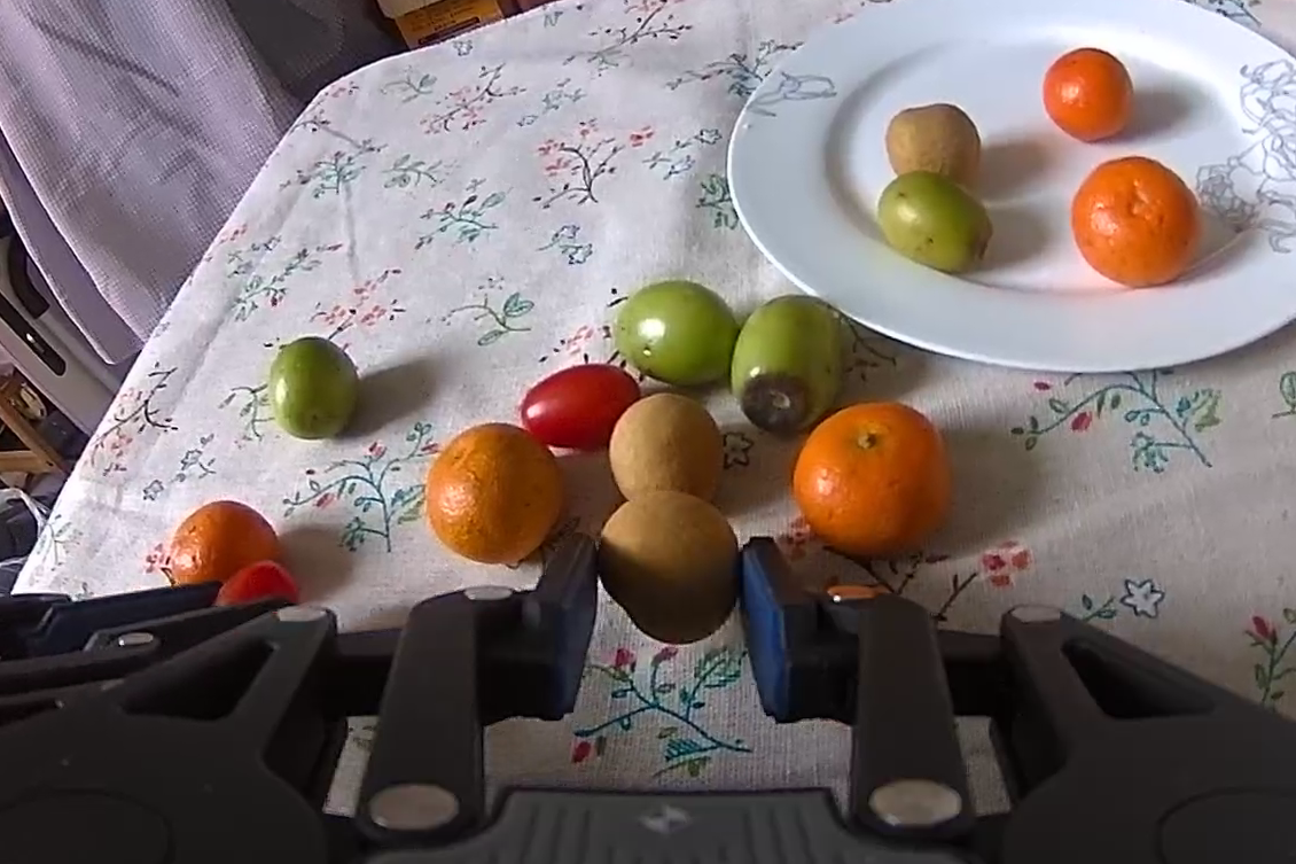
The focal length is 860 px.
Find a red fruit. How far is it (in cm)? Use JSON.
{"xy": [575, 409], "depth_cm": 21.1}
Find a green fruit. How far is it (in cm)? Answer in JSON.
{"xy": [791, 347], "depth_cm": 19.3}
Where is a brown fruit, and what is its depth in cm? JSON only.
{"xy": [664, 549], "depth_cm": 13.5}
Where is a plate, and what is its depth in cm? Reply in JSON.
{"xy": [1225, 109], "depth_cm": 23.0}
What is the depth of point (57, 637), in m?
0.141
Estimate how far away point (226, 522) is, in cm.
20.8
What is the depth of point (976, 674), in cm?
8.7
